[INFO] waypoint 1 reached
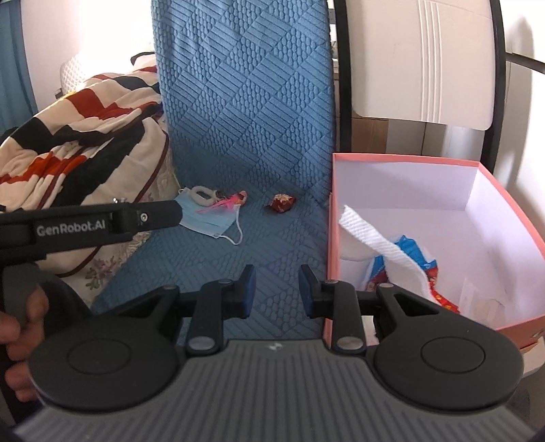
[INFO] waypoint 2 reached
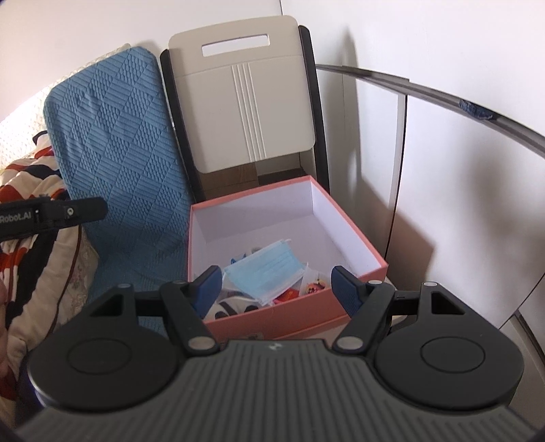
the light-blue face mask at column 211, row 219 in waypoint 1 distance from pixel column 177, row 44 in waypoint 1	370mm
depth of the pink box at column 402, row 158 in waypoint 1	400mm
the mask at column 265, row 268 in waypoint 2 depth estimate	462mm
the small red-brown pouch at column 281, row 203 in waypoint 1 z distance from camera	483mm
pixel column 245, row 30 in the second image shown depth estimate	444mm
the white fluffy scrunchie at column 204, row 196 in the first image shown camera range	559mm
